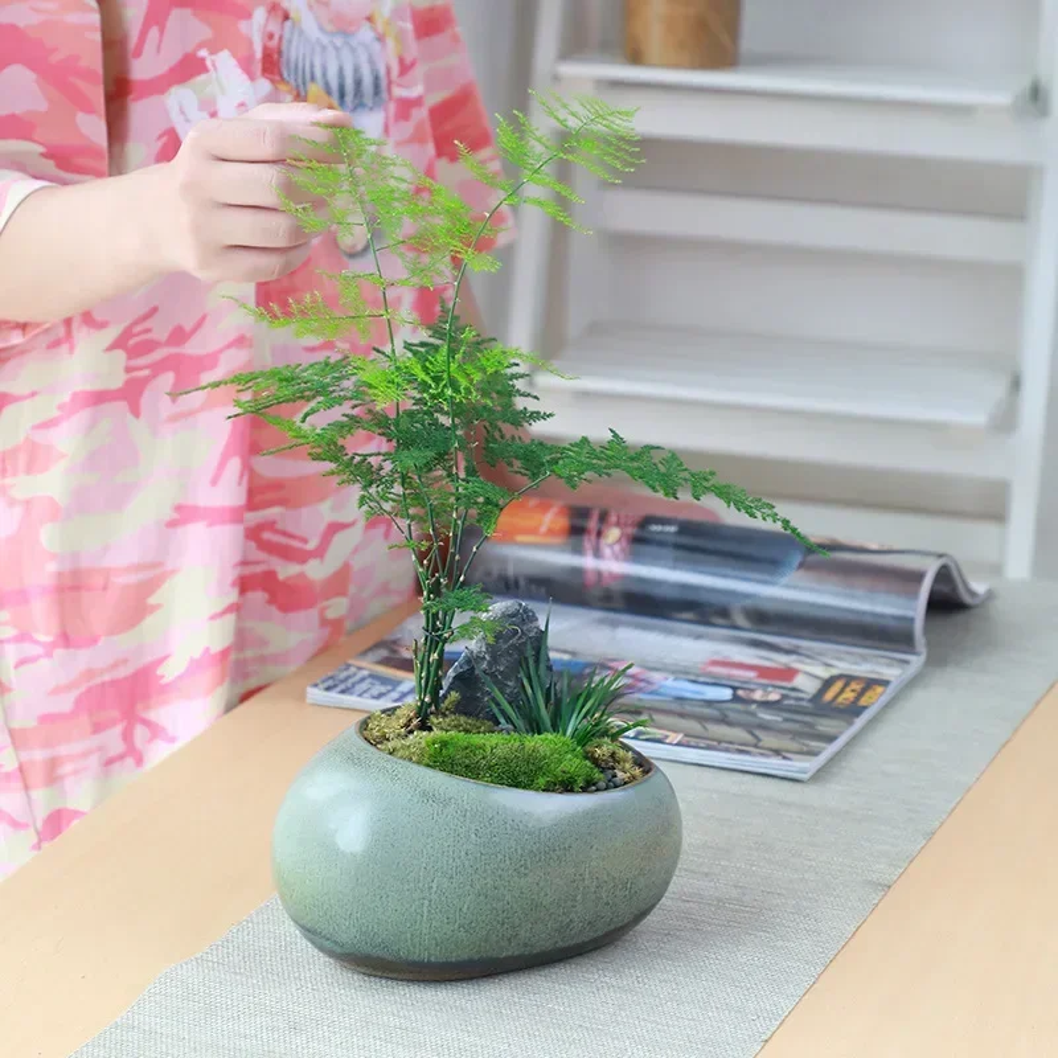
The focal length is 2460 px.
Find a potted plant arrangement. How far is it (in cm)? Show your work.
Position in the image: (500, 726)
Edges: (467, 151), (487, 971)
Size in pixels = √((487 − 467)² + (971 − 151)²) = 820 px
Physical size ≈ 37.2 cm
Depth = focal length × physical size ÷ size in pixels = 2460 × 37.2 ÷ 820 = 111.6 cm
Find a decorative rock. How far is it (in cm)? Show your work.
Position in the image: (493, 660)
Edges: (458, 712), (530, 607)
Size in pixels = √((530 − 458)² + (712 − 607)²) = 127 px
Physical size ≈ 6.0 cm
Depth = focal length × physical size ÷ size in pixels = 2460 × 6.0 ÷ 127 = 116.2 cm
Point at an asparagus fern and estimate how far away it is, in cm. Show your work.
Position in the image: (446, 361)
Edges: (435, 710), (462, 150)
Size in pixels = √((462 − 435)² + (710 − 150)²) = 561 px
Physical size ≈ 25.7 cm
Depth = focal length × physical size ÷ size in pixels = 2460 × 25.7 ÷ 561 = 112.7 cm
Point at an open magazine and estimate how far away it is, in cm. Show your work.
Position in the image: (705, 627)
Edges: (314, 685), (980, 601)
Size in pixels = √((980 − 314)² + (685 − 601)²) = 671 px
Physical size ≈ 44.4 cm
Depth = focal length × physical size ÷ size in pixels = 2460 × 44.4 ÷ 671 = 162.8 cm
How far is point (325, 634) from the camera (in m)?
1.606
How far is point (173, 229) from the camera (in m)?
1.267
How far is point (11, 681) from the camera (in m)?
1.445
